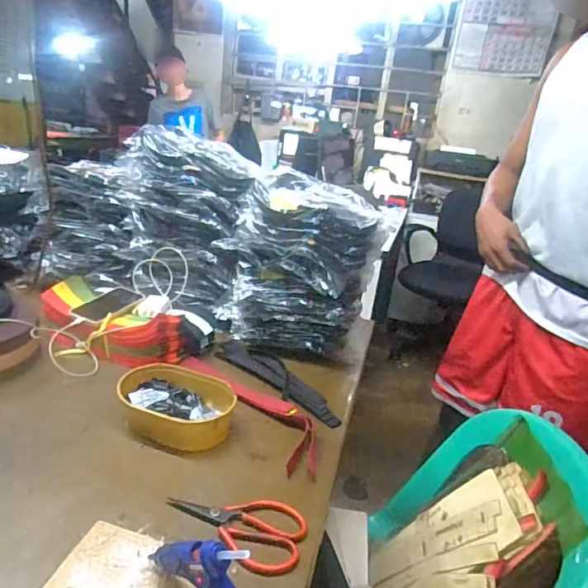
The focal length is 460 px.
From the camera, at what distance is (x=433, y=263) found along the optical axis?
8.162 feet

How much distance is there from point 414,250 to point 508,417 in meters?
1.709

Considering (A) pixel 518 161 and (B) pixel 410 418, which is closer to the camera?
(A) pixel 518 161

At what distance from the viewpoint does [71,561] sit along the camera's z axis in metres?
0.502

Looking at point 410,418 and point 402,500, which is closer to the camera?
point 402,500

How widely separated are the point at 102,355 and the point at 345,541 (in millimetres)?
593

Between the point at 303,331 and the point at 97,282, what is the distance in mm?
501

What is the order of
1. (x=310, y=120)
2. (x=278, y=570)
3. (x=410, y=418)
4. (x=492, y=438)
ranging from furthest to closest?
(x=310, y=120), (x=410, y=418), (x=492, y=438), (x=278, y=570)

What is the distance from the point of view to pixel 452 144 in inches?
104.91

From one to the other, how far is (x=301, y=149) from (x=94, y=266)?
4.947 ft

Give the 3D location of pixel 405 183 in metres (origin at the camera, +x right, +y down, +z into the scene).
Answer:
(0.649, -0.640, 2.668)

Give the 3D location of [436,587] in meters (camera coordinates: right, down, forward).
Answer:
(0.221, 0.456, 0.714)

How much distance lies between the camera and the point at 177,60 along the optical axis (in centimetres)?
229.5

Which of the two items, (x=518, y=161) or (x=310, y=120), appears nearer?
(x=518, y=161)

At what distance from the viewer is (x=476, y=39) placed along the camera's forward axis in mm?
2419

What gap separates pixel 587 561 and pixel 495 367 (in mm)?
475

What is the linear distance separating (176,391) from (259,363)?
18.4cm

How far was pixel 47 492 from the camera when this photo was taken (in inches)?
23.00

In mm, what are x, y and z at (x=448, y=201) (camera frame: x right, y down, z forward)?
(845, -507, 2510)

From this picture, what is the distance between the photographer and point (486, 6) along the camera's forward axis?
2314 mm

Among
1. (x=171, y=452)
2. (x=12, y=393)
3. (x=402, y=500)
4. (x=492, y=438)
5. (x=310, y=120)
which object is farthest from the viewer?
(x=310, y=120)

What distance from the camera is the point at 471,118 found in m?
2.591

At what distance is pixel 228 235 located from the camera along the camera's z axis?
943 millimetres
